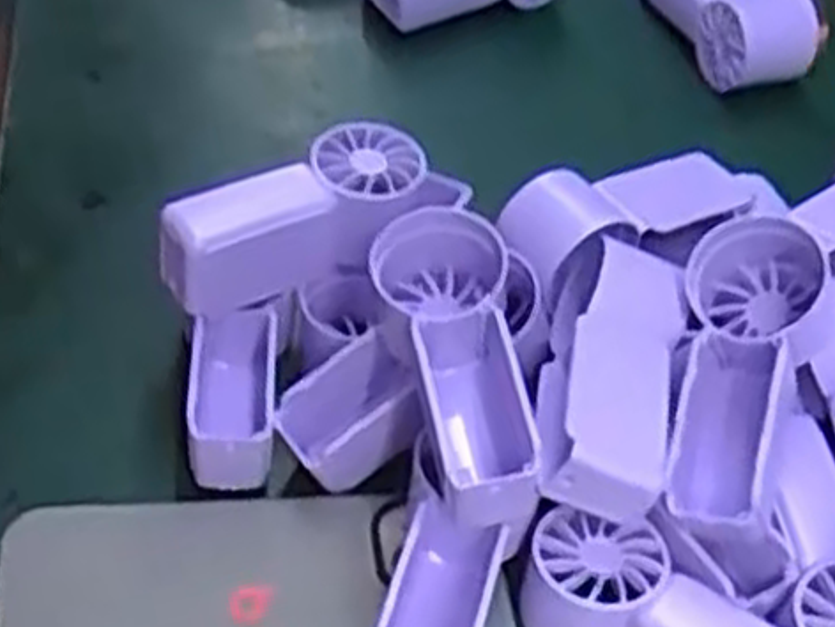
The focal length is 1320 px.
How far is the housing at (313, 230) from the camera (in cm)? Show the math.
Opposite edges: (164, 283), (427, 159)
Real size ~ 10.0 cm
Size in pixels = sqrt((427 - 164)**2 + (283 - 159)**2) = 291 px
Depth = focal length * real size / size in pixels = 1320 * 10.0 / 291 = 45.4 cm
